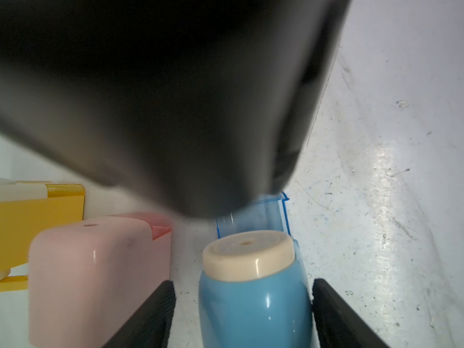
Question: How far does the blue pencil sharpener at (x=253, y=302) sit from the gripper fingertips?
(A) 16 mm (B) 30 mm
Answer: B

